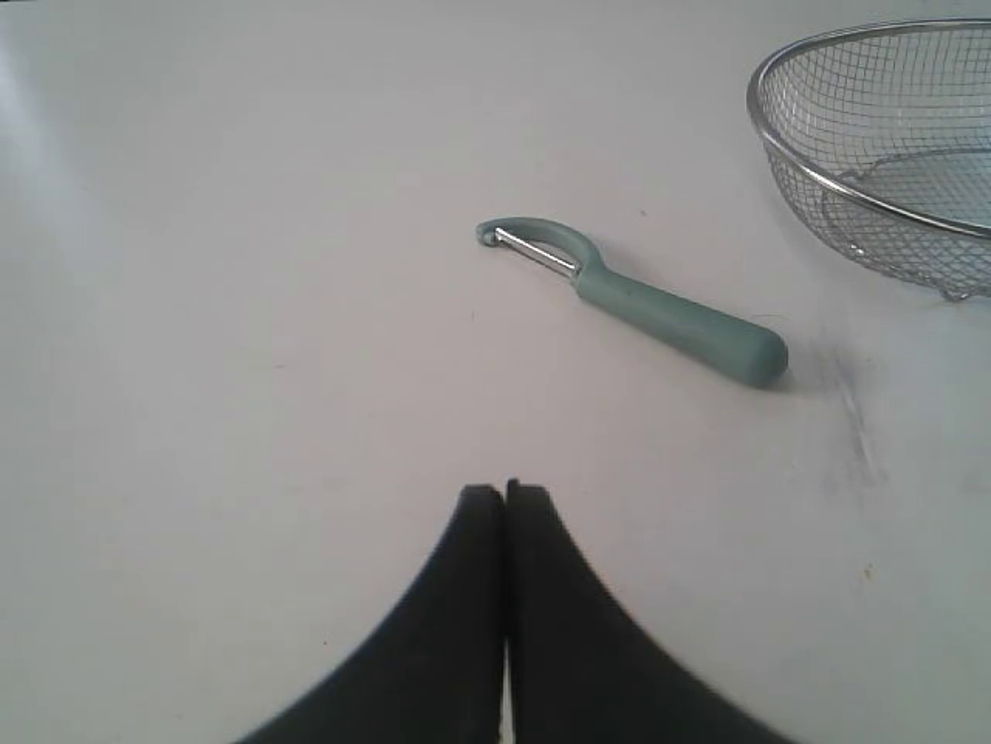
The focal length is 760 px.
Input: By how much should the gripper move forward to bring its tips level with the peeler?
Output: around 21.8 centimeters
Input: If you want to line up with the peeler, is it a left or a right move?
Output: right
